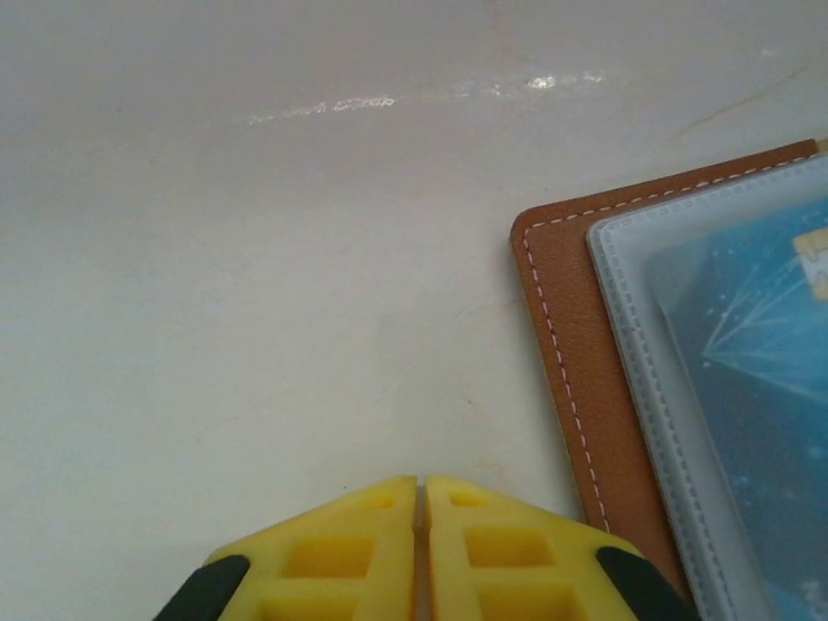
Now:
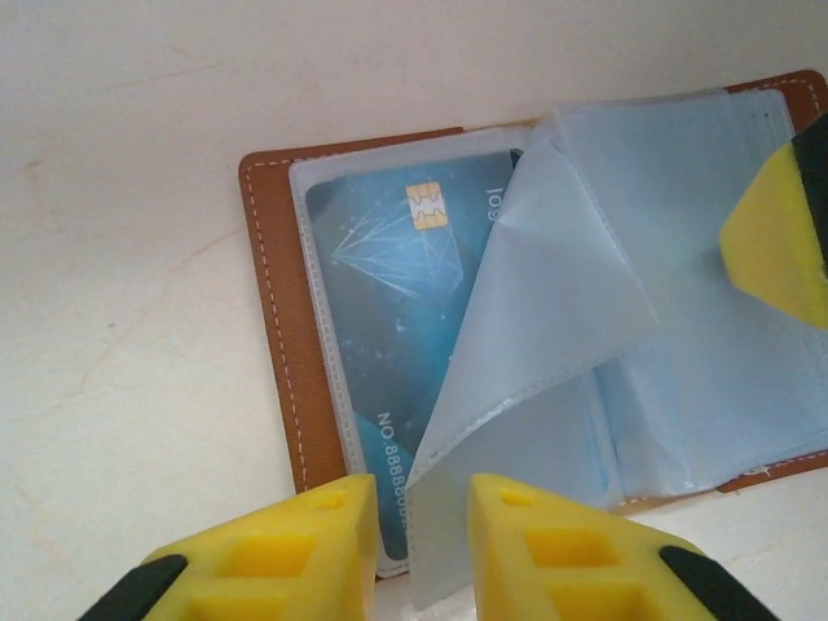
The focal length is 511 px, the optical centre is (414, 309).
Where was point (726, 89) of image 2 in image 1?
out of view
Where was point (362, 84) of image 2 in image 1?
out of view
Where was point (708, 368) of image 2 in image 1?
out of view
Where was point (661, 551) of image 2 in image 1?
on the gripper
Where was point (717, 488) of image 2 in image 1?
out of view
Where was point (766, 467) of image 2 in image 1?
out of view
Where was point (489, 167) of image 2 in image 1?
out of view
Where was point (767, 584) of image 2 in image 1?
out of view
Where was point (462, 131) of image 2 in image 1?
out of view
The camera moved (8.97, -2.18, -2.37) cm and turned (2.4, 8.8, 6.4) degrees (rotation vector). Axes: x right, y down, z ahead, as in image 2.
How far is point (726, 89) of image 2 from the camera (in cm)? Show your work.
In image 1: out of view, so can't triangulate
Depth by eye ≈ 14.3 cm
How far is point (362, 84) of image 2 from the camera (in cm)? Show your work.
In image 1: out of view, so can't triangulate
Depth by eye ≈ 13.4 cm
